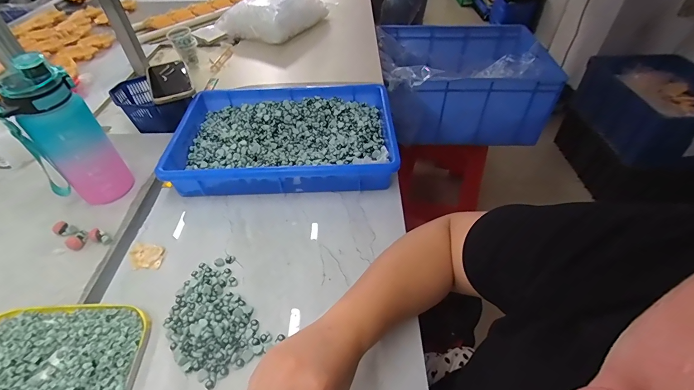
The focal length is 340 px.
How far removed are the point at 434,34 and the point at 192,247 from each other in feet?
3.808

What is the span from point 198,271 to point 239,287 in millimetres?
64

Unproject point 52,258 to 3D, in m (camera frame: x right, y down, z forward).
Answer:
(-0.422, 0.091, 0.487)

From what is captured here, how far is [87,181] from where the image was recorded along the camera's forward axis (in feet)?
1.673

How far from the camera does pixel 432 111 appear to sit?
3.348ft

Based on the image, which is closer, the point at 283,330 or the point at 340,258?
the point at 283,330

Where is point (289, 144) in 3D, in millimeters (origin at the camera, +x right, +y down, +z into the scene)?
(-105, -93, 624)

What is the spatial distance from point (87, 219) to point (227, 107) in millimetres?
311

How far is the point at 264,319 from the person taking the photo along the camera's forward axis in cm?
41.2

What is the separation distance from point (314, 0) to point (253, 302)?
983mm

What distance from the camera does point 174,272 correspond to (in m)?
0.458

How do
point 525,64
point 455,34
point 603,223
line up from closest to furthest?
point 603,223 → point 525,64 → point 455,34

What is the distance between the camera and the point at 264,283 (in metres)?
0.446

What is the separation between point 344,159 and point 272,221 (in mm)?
150

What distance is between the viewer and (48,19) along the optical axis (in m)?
1.132

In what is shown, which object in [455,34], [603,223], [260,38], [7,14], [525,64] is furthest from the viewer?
[7,14]

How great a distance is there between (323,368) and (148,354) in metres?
0.250

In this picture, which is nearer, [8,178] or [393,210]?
[393,210]

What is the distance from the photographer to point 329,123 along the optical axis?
64.4cm

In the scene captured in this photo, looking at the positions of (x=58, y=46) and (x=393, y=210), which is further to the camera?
(x=58, y=46)

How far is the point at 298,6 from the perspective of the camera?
40.22 inches

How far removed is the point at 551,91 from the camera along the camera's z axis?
0.962 metres

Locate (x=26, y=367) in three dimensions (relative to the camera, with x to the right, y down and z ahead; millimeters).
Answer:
(-348, 187, 368)
